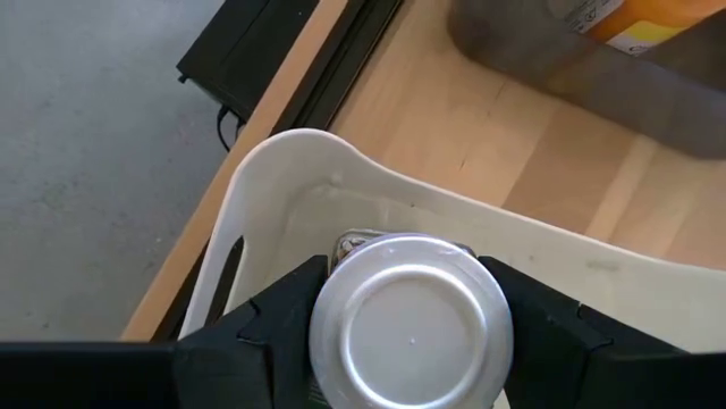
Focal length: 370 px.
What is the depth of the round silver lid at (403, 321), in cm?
8.0
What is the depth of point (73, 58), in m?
0.99
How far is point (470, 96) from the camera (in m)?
0.19
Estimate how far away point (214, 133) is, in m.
1.01
